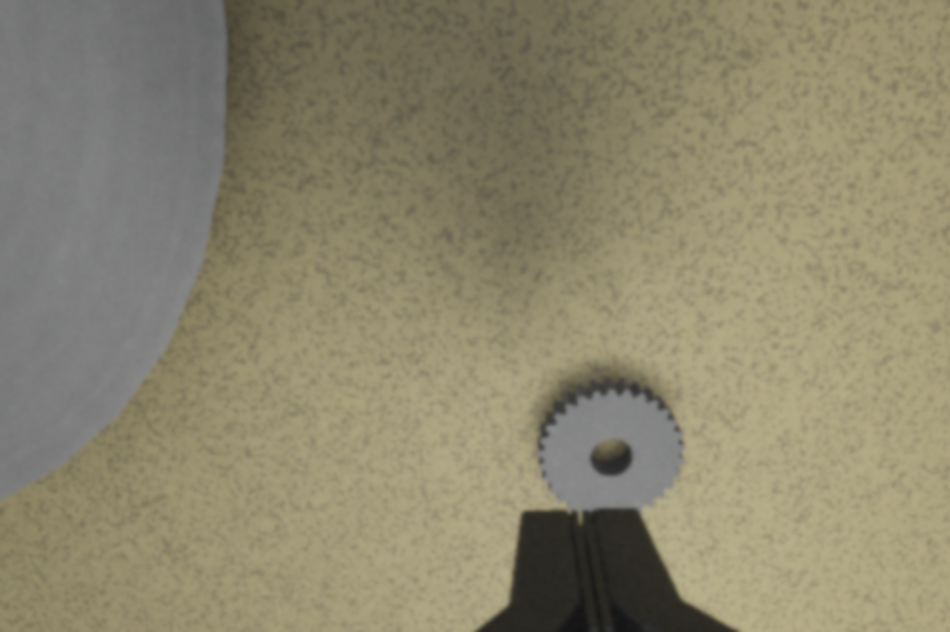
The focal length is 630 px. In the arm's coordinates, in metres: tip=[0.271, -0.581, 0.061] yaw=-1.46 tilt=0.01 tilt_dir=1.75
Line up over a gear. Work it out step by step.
Gear: at (603, 420)
Where the gripper would land: (561, 421)
Offset right in the image ≈ 0.011 m
Offset up in the image ≈ 0.001 m
Image right, in the arm's axes = (cos(yaw), sin(yaw)) = (cos(-1.46), sin(-1.46)) = (0.111, -0.994)
Image up, in the arm's axes = (-sin(yaw), cos(yaw)) = (0.994, 0.111)
Move = offset right * image right + offset up * image up = 0.011 * (0.111, -0.994) + 0.001 * (0.994, 0.111) = (0.002, -0.011) m
New position = tip + move = (0.271, -0.581) + (0.002, -0.011) = (0.273, -0.592) m
Distance to move = sqrt(0.002^2 + (-0.011)^2) = 0.011 m
Lined up before the move (within 0.02 m)? 0.011 < 0.02, so yes
